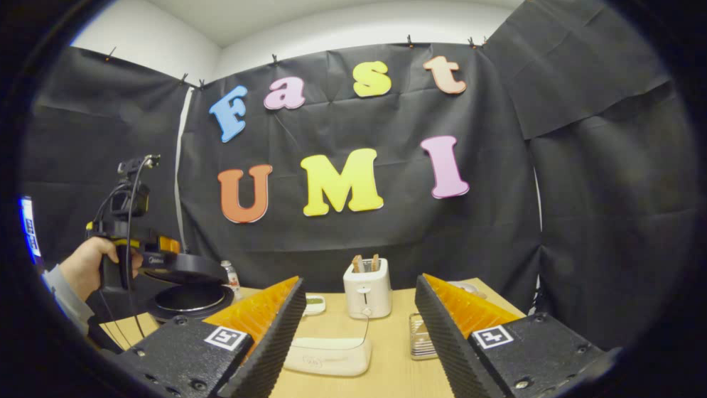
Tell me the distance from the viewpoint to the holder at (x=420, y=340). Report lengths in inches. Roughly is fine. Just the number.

14

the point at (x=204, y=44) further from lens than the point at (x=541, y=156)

yes

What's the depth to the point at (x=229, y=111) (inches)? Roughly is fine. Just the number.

41

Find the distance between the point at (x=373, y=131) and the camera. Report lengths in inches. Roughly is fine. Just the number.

39

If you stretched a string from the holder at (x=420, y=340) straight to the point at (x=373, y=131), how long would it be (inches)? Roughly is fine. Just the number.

36

